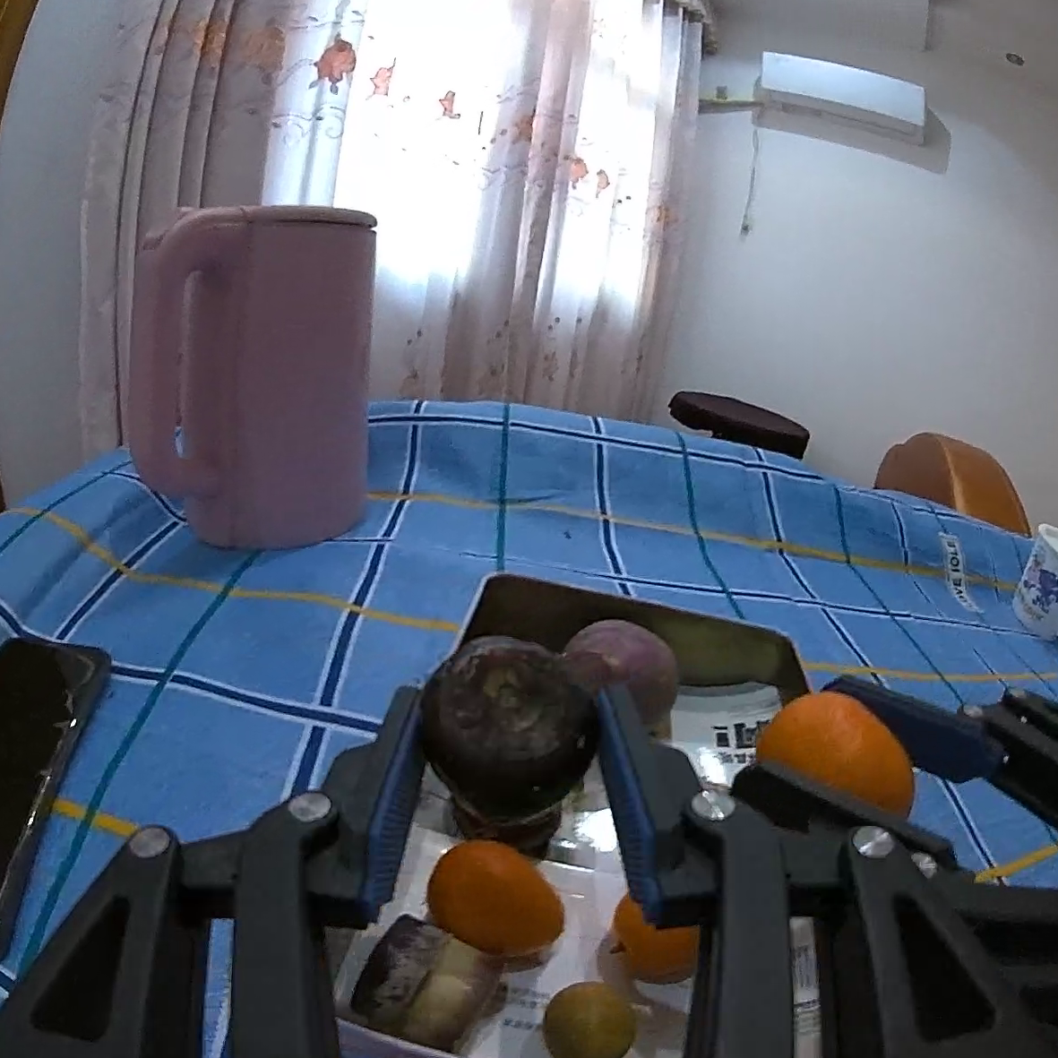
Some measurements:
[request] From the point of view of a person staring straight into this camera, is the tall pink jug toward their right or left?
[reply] right
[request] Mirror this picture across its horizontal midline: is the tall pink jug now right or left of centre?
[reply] left
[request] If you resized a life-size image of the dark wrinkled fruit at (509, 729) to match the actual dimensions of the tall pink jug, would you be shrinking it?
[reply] no
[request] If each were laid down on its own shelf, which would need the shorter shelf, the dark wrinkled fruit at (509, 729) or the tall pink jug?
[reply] the dark wrinkled fruit
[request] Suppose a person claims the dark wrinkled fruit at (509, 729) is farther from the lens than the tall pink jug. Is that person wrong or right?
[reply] wrong
